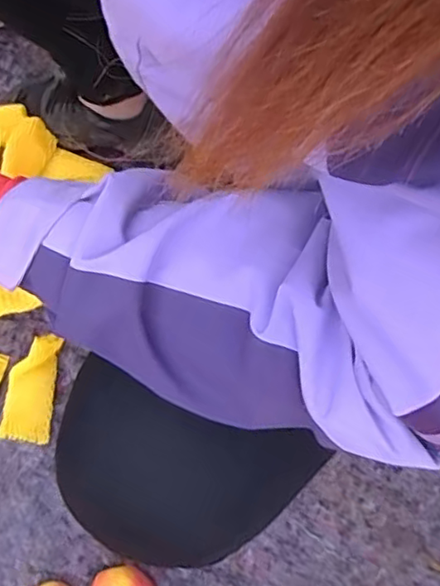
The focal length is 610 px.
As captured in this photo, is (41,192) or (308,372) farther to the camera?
(41,192)

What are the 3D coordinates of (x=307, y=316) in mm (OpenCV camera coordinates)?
(38, 10, 276)

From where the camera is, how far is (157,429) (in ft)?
1.201

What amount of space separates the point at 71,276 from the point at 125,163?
63.4 cm

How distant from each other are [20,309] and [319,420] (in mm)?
629

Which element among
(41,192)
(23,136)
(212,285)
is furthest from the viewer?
(23,136)

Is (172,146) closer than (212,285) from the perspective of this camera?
No

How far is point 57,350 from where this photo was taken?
81.7 cm

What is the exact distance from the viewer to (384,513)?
822 millimetres

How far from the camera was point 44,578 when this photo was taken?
2.501 ft

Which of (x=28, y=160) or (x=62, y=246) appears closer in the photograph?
(x=62, y=246)

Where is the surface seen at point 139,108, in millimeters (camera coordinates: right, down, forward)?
(-110, -252, 815)

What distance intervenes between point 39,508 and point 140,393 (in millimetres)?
474

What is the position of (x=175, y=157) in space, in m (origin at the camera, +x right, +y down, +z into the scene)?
(-0.065, -0.195, 0.868)

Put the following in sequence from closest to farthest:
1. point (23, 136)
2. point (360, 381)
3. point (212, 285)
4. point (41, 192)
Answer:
point (360, 381)
point (212, 285)
point (41, 192)
point (23, 136)

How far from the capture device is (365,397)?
267 mm

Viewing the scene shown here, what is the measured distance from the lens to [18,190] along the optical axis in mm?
335

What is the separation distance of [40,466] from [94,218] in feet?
1.842

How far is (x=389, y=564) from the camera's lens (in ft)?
2.640

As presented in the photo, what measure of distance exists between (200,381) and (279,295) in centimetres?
6.4

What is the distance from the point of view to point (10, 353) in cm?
82.5

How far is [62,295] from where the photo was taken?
1.034 ft

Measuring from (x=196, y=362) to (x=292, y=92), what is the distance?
0.653 ft
